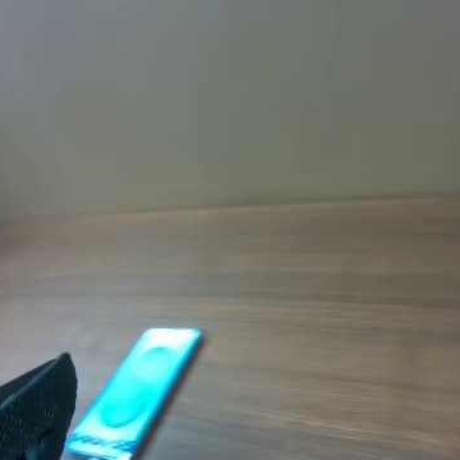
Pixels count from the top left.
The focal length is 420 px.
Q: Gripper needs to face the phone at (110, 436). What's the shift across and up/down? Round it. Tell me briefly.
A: 14 centimetres to the left and 23 centimetres down should do it.
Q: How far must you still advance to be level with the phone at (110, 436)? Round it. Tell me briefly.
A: Roughly 17 centimetres.
